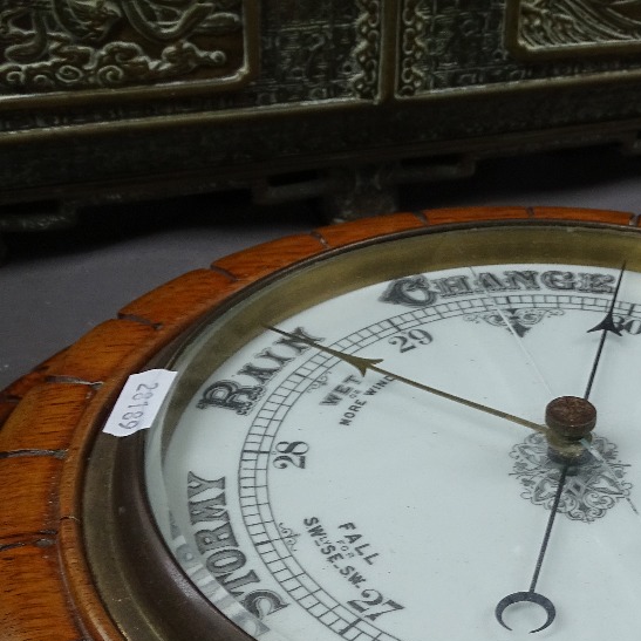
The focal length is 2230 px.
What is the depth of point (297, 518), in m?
0.522
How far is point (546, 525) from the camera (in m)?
0.527
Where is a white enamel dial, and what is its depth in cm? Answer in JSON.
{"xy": [621, 546], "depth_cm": 52.2}
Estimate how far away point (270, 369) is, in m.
0.565
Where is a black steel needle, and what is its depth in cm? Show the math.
Position in the image: (566, 463)
Edges: (510, 628), (622, 266)
Apparent size = √((622 - 510)² + (628 - 266)²) = 379 px
Real size ≈ 9.1 cm
Depth = focal length × real size / apparent size = 2230 × 9.1 / 379 = 53.5 cm
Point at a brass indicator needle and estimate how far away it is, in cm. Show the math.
Position in the image: (410, 382)
Edges: (270, 328), (551, 436)
Apparent size = √((551 - 270)² + (436 - 328)²) = 301 px
Real size ≈ 7.7 cm
Depth = focal length × real size / apparent size = 2230 × 7.7 / 301 = 57.0 cm
